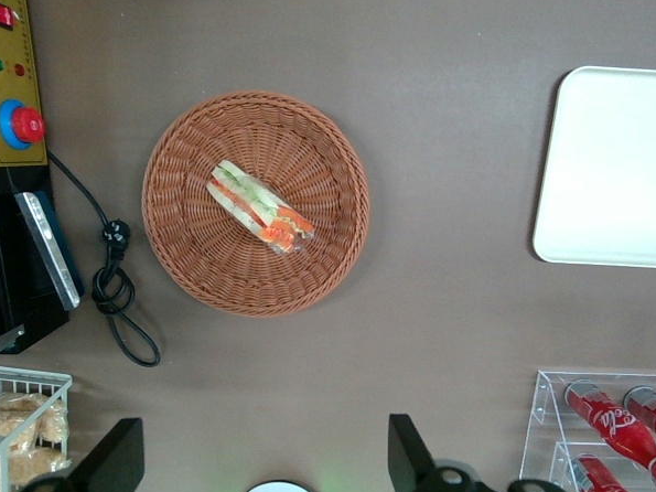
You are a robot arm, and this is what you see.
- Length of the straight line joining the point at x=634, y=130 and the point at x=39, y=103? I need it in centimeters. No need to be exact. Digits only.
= 80
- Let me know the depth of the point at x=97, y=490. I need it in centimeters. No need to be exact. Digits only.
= 11
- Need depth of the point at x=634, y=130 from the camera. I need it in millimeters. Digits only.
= 586
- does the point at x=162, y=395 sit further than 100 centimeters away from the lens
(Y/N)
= N.
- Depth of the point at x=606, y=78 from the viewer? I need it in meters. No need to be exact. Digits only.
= 0.57
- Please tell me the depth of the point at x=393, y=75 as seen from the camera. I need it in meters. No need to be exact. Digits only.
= 0.57
